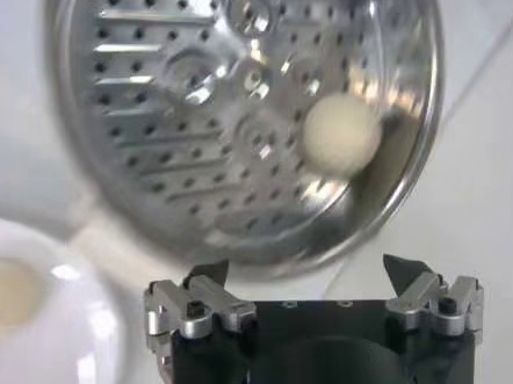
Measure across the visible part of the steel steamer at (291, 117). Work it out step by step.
Physical size ≈ 28.8 cm
Opposite edges: (64, 117), (438, 117)
Size in pixels = 438 - 64 = 374 px
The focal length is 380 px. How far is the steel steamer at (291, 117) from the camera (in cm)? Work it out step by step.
Depth = focal length × physical size / size in pixels = 380 × 28.8 / 374 = 29.3 cm
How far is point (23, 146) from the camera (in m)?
0.379
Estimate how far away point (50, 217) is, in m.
0.399
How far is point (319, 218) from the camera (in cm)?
35.7
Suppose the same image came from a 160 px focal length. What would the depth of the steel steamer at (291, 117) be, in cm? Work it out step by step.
Depth = focal length × physical size / size in pixels = 160 × 28.8 / 374 = 12.3 cm
